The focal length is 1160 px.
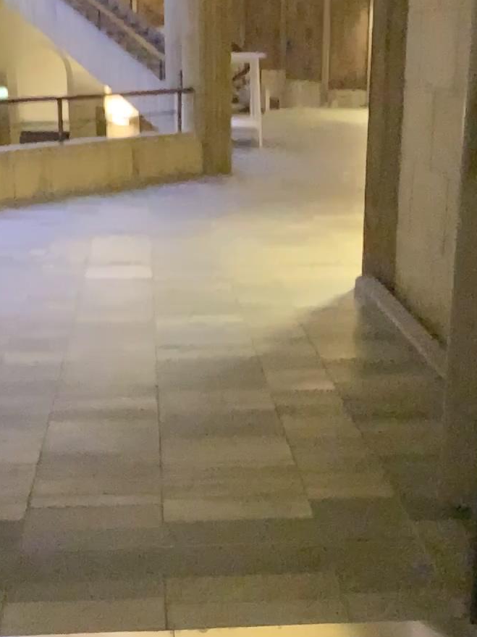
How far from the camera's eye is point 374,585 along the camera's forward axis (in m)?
3.25

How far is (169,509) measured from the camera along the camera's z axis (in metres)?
3.78

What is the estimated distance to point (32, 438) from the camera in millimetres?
4456

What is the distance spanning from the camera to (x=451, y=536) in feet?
11.6

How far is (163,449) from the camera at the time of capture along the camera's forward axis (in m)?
4.33

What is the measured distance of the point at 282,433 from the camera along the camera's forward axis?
4.49 metres

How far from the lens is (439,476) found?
3.92 metres
